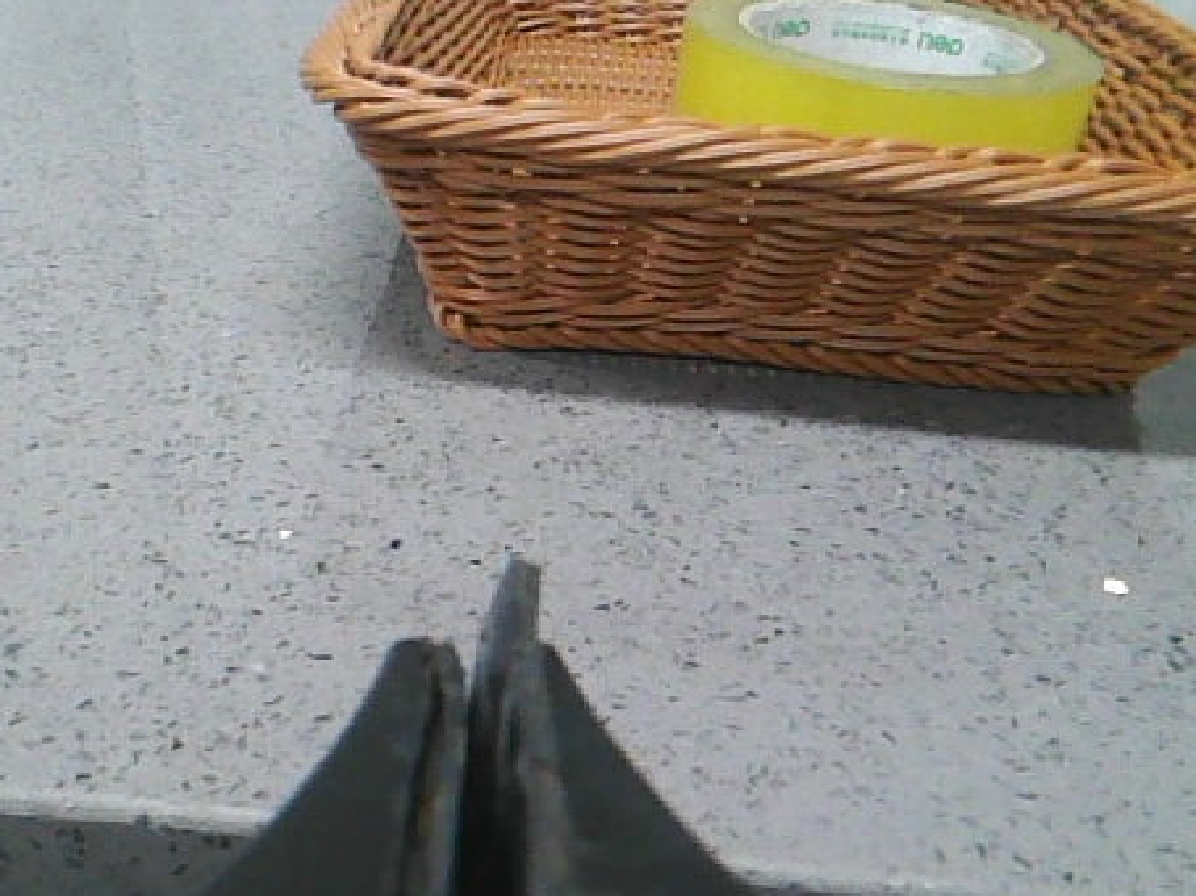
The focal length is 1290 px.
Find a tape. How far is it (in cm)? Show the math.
Location: (779, 53)
Endpoints: (684, 48), (1095, 85)
Span in pixels = √((1095 - 684)² + (85 - 48)²) = 413 px
Physical span ≈ 10.3 cm
Depth = focal length × physical span / span in pixels = 1290 × 10.3 / 413 = 32.2 cm
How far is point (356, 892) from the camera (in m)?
0.07
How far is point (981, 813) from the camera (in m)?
0.20
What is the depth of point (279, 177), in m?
0.41
